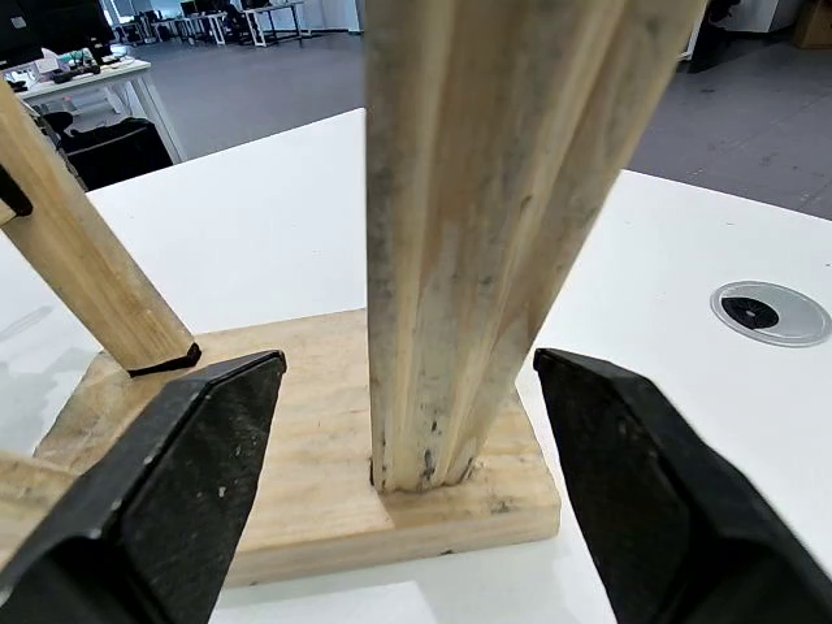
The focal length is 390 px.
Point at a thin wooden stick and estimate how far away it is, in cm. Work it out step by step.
Location: (65, 239)
Opposite edges: (34, 268), (101, 219)
Size in pixels = sqrt((101 - 34)**2 + (268 - 219)**2) = 83 px
Actual size ~ 3.7 cm
Depth = focal length * actual size / size in pixels = 390 * 3.7 / 83 = 17.4 cm
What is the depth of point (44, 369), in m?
0.29
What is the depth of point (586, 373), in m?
0.08
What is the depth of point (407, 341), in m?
0.09
